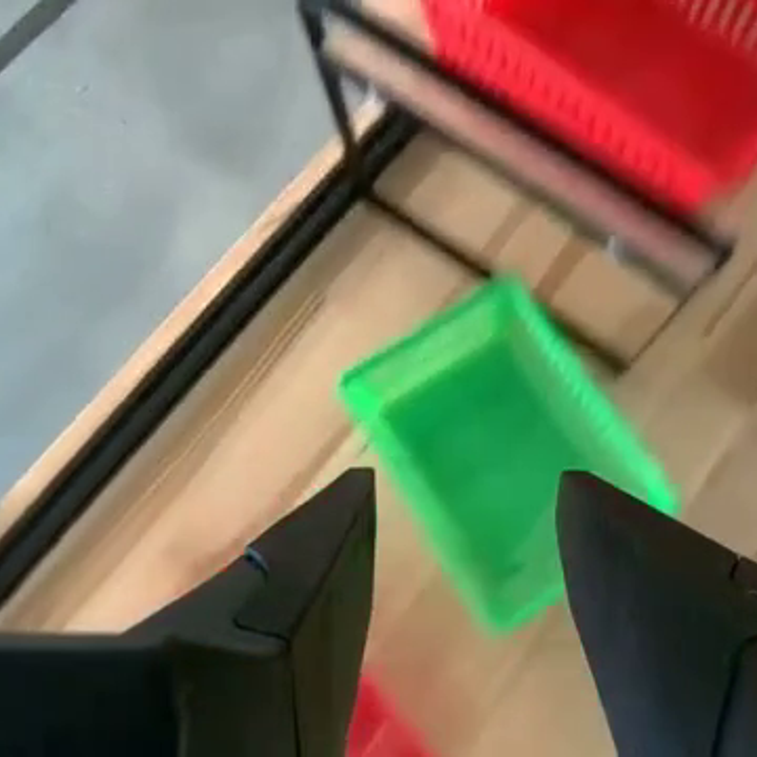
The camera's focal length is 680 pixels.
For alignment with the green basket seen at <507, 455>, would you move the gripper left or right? Right
